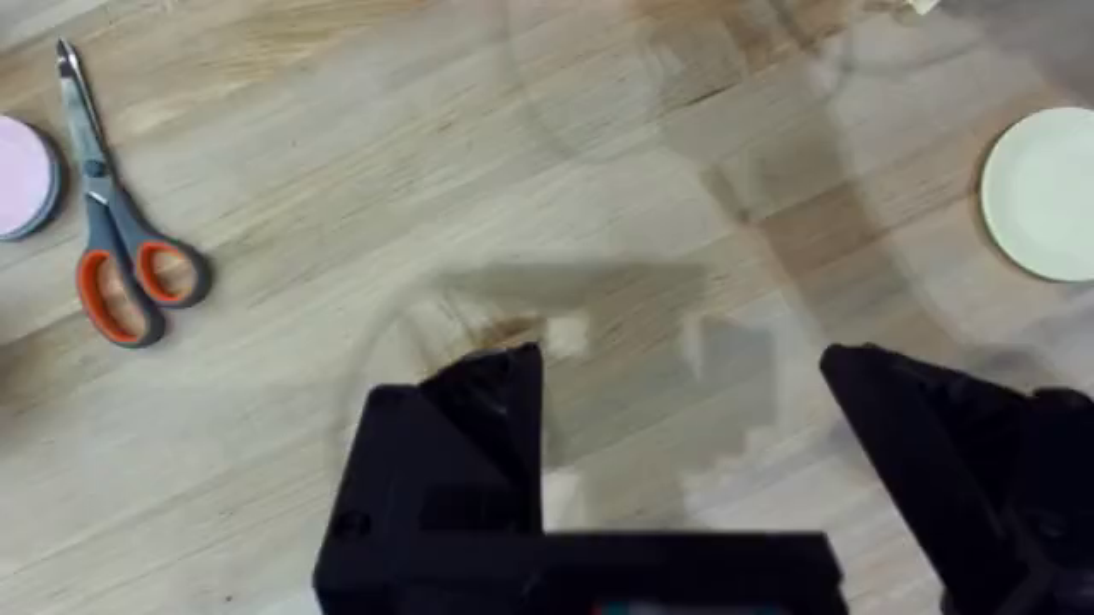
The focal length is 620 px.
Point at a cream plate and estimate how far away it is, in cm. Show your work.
Location: (1043, 193)
Endpoints: (1035, 113), (1035, 275)
Size in pixels = 275 - 113 = 162 px
True size ≈ 10.7 cm
Distance = focal length * true size / size in pixels = 620 * 10.7 / 162 = 41.0 cm
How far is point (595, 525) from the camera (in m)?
0.405
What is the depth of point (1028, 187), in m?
0.408
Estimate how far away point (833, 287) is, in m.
0.411
